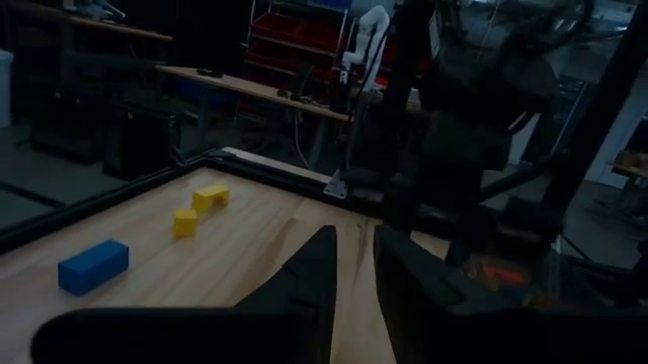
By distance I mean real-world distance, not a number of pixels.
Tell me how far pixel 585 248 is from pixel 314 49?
3407 mm

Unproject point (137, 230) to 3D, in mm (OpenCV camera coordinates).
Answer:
(-274, 65, 472)

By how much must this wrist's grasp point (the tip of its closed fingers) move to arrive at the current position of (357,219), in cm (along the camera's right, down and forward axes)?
(5.6, 5.3, 57.5)

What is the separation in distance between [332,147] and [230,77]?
51.69 inches

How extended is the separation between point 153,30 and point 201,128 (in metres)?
1.329

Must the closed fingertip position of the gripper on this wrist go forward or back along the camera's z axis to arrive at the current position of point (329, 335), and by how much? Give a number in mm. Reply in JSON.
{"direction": "back", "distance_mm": 30}

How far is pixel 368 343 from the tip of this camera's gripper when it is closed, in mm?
313

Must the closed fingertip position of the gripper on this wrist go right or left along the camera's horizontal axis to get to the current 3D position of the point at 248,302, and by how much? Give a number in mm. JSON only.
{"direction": "left", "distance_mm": 24}

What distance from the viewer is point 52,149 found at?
2.543 meters

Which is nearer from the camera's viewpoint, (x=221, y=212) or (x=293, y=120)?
(x=221, y=212)

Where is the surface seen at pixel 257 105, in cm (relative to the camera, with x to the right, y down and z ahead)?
(-78.0, -90.7, 373.3)

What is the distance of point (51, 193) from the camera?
2024 millimetres

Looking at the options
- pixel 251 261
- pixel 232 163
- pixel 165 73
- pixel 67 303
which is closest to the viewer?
pixel 67 303

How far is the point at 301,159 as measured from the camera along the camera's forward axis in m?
3.420

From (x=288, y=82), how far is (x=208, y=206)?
3255 millimetres

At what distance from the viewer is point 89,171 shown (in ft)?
7.927

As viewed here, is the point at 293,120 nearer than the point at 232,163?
No

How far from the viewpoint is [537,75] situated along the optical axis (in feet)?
0.945

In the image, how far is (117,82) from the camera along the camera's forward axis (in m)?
3.339

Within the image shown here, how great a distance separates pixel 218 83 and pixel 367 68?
4.441 ft

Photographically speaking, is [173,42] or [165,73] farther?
[173,42]

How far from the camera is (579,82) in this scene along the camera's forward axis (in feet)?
14.257

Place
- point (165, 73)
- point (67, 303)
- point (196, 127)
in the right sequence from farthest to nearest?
1. point (196, 127)
2. point (165, 73)
3. point (67, 303)

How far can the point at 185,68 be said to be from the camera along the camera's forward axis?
3.334 metres

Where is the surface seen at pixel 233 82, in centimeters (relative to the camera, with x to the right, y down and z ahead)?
(-88.1, -97.8, 310.7)

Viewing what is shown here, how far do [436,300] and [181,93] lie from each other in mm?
4009

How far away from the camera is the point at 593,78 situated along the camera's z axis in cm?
430.8
